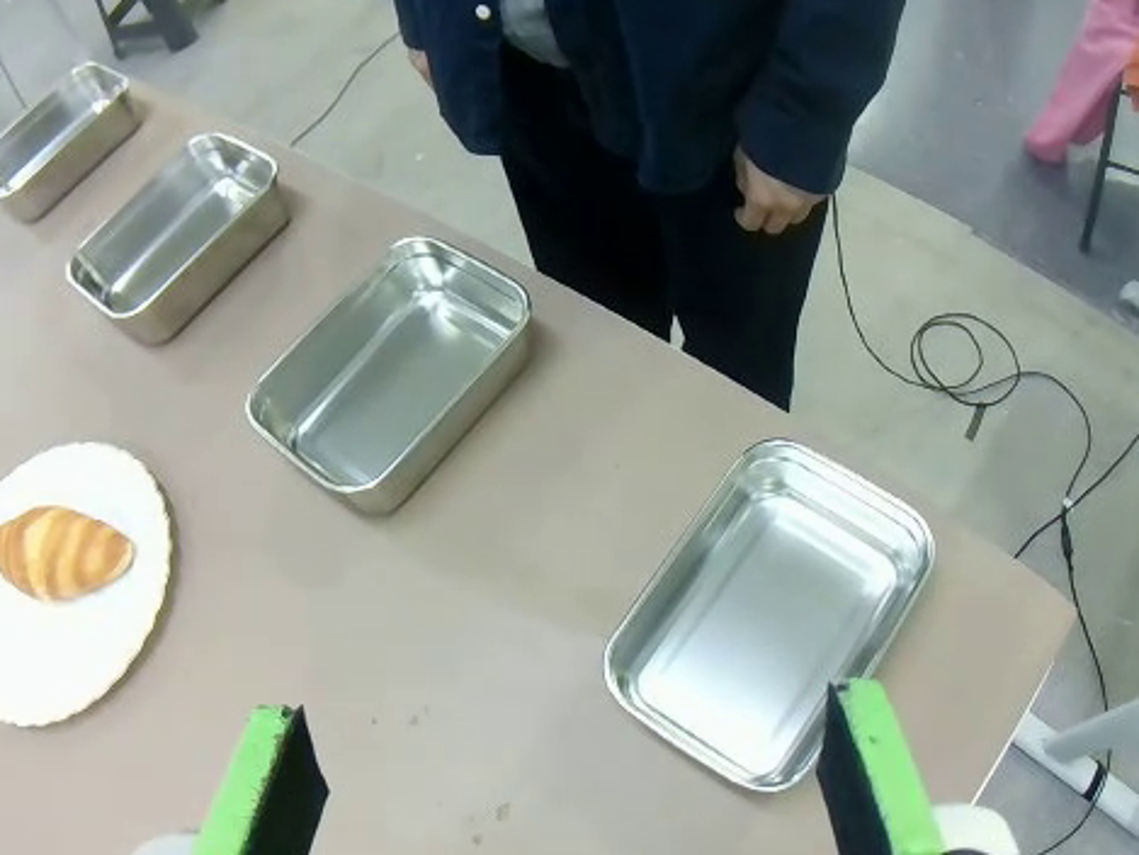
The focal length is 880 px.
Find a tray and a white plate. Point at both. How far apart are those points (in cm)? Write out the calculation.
Tray: pixel (382, 387), depth ≈ 62.3 cm
White plate: pixel (32, 661), depth ≈ 57.0 cm
Difference across the image ≈ 32.9 cm
Depth difference = 62.3 - 57.0 = 5.3 cm
Distance = √(difference across the image² + depth difference²) = √(32.9² + 5.3²) = 33.3 cm
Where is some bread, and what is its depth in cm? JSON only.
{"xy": [52, 552], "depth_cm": 56.5}
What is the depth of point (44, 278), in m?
0.736
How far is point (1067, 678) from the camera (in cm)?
128.6
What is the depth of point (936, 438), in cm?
150.0
